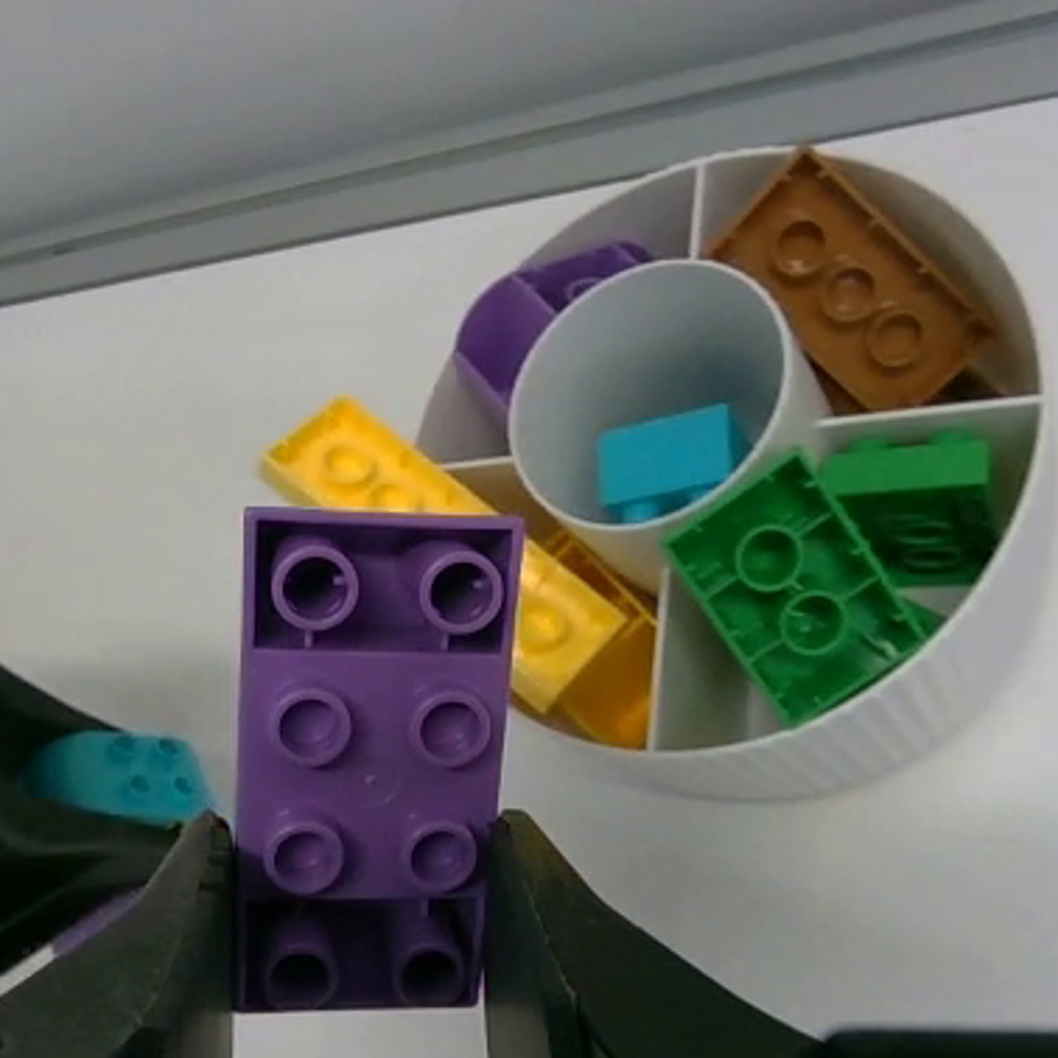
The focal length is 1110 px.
| the long purple lego @ 376,614 width, estimated (centimeters) | 3.2 |
| the purple brick @ 508,320 vs the long purple lego @ 376,614 closest | long purple lego |
